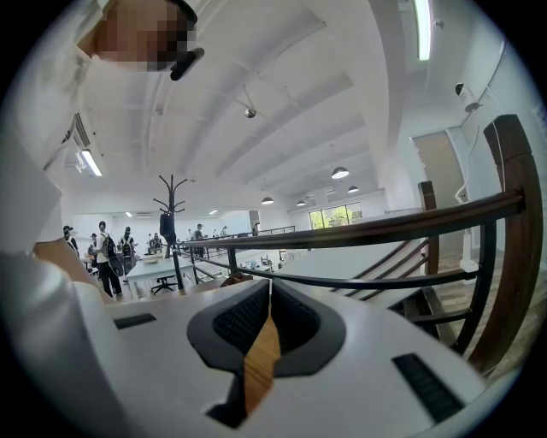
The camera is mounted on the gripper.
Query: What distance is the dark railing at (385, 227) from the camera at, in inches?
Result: Close to 13.2 inches.
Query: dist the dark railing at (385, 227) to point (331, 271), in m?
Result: Best guess: 1.708 meters.
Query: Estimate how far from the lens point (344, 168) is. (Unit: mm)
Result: Its depth is about 3241 millimeters.
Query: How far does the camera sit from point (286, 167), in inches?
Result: Maybe 201.2 inches.
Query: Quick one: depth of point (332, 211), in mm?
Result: Roughly 5758 millimeters.
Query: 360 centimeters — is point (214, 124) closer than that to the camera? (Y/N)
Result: Y
